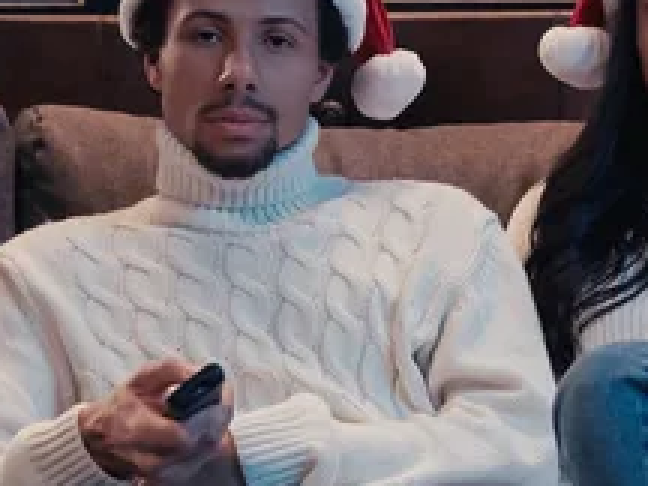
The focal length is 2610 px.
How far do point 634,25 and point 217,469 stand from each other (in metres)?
0.66

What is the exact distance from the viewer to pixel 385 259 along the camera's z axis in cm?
245

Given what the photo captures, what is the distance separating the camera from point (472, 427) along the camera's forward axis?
2.29 m

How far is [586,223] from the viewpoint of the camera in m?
2.51

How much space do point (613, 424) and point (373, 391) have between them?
43cm

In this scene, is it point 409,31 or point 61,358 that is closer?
point 61,358

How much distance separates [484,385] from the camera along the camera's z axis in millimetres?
2330

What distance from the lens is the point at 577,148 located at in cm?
257

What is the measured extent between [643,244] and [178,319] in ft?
1.49

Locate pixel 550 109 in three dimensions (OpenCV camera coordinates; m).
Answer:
(0.25, -0.15, 2.86)

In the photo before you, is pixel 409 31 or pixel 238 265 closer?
pixel 238 265

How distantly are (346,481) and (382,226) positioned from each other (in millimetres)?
323

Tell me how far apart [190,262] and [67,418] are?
1.02 feet

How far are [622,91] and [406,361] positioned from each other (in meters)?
0.38

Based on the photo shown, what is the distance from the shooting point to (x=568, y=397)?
2030 millimetres

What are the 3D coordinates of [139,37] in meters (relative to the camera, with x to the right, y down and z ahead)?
(-0.18, -0.20, 2.58)

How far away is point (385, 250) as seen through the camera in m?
2.46

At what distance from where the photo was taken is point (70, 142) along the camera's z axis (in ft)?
8.72

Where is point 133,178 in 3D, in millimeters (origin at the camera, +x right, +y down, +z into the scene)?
(-192, -65, 2629)

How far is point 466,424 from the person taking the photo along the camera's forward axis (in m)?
2.29
